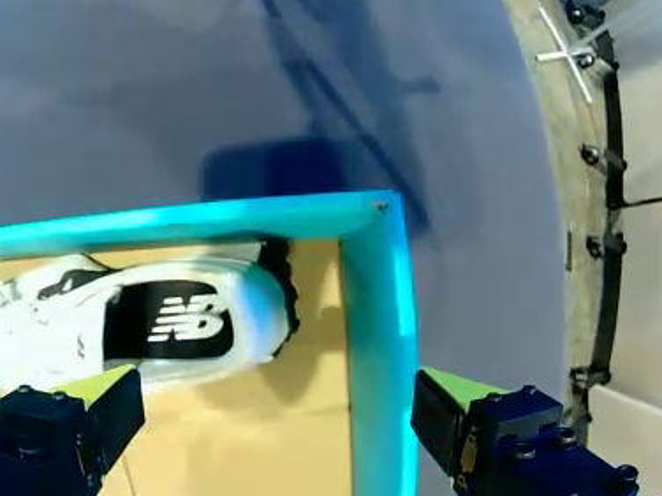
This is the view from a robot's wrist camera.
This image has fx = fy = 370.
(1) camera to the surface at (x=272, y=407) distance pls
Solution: Depth: 11.3 inches.
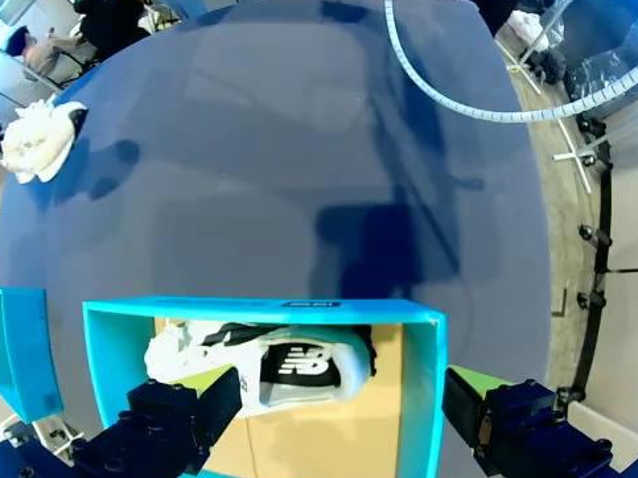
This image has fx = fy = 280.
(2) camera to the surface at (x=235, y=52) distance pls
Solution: Depth: 16.7 inches.
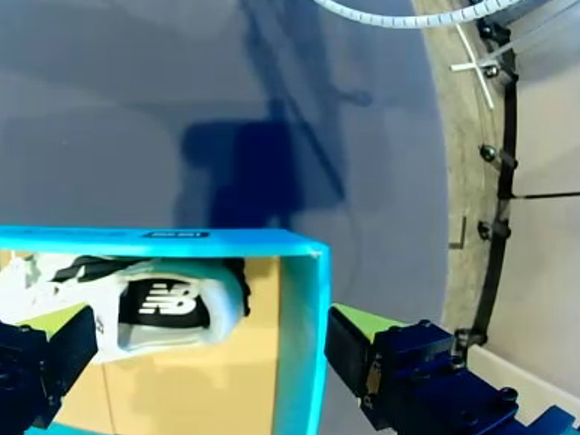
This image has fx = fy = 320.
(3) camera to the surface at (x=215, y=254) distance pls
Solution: Depth: 7.9 inches.
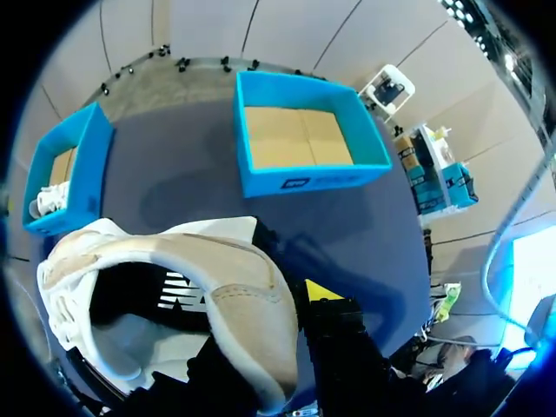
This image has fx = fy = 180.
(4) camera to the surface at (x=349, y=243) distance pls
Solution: Depth: 19.2 inches.
